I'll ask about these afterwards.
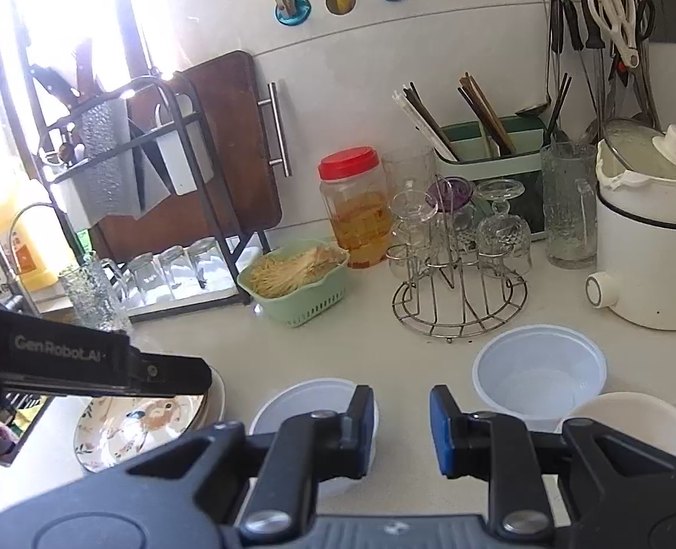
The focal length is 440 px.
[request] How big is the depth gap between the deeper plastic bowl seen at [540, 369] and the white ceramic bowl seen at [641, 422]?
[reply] approx. 5 inches
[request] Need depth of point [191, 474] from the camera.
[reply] approx. 3 inches
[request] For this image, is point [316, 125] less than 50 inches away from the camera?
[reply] yes
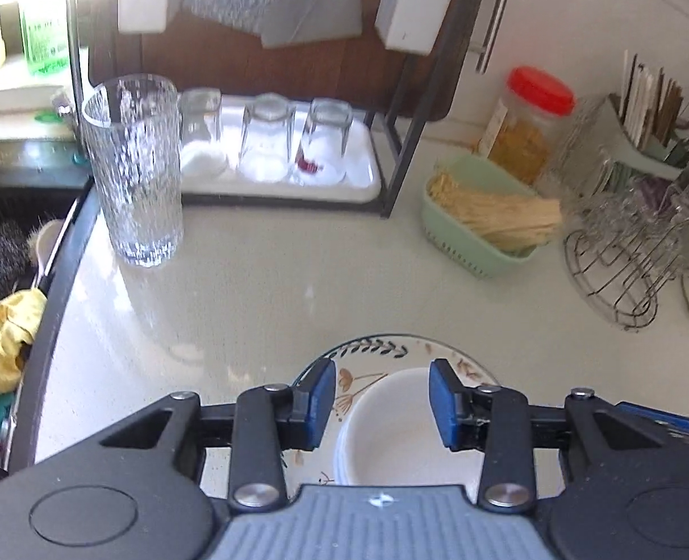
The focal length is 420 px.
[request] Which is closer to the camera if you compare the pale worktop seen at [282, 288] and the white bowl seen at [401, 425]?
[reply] the white bowl
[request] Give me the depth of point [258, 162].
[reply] approx. 18 inches
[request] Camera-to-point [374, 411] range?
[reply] approx. 10 inches
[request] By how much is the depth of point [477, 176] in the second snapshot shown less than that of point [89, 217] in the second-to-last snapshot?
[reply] 7 inches
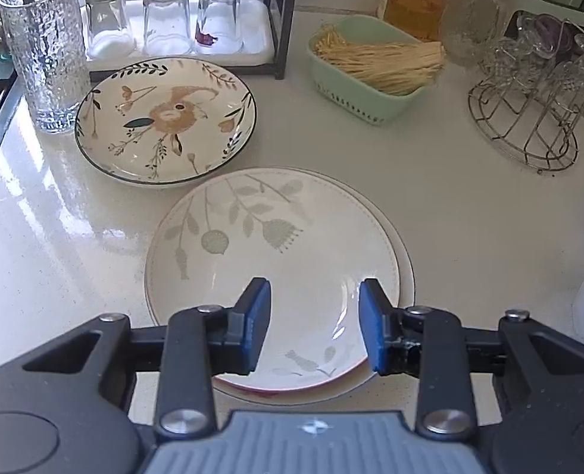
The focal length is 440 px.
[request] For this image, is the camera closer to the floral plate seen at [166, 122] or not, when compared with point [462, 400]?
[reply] no
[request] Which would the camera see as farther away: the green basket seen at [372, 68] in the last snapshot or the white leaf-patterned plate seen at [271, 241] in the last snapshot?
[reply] the green basket
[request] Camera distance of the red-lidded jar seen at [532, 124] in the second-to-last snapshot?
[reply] approx. 18 inches
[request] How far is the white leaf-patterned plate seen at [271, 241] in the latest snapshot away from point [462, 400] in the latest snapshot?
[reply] approx. 12 inches
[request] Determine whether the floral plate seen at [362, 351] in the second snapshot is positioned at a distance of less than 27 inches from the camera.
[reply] yes
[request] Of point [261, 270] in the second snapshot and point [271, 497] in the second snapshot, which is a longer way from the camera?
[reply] point [261, 270] in the second snapshot
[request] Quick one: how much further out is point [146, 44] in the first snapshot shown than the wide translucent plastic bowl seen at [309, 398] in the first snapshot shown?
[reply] approx. 9 inches
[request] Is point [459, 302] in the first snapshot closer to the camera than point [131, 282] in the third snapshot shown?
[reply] no
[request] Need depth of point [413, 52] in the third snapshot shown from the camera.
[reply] approx. 17 inches
